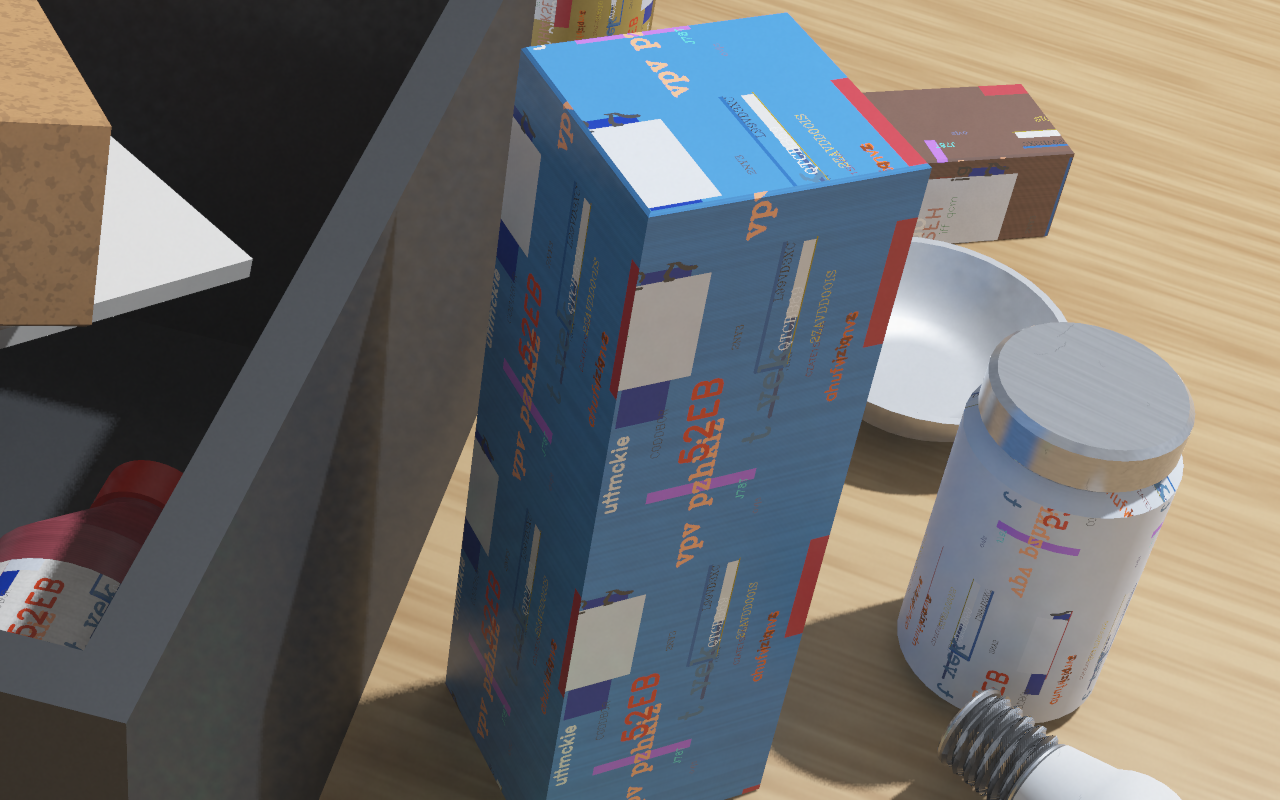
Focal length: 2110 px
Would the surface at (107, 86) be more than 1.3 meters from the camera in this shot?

No

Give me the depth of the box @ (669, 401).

Looking through the camera, the box @ (669, 401) is about 0.452 meters away.

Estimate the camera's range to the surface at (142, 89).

In this image, the depth of the surface at (142, 89) is roughly 0.624 meters.

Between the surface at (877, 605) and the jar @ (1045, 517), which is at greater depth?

Depth comparison of the surface at (877, 605) and the jar @ (1045, 517): the farther is the surface at (877, 605).

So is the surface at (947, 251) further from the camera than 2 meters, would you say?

No

